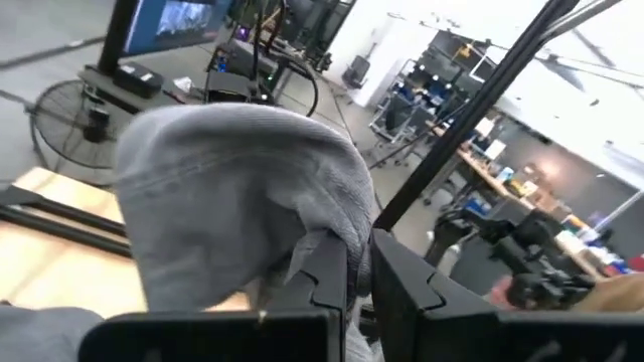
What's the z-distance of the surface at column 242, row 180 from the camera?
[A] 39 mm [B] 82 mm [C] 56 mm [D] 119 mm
D

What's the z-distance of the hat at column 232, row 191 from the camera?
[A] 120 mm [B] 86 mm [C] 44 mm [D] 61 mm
A

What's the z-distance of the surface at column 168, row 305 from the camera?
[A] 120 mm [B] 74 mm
A

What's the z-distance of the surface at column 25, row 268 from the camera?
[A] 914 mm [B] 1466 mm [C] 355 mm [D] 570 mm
D

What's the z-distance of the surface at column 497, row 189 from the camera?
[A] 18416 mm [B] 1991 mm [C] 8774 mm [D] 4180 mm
D

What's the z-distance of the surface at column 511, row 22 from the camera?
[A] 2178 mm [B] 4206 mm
B

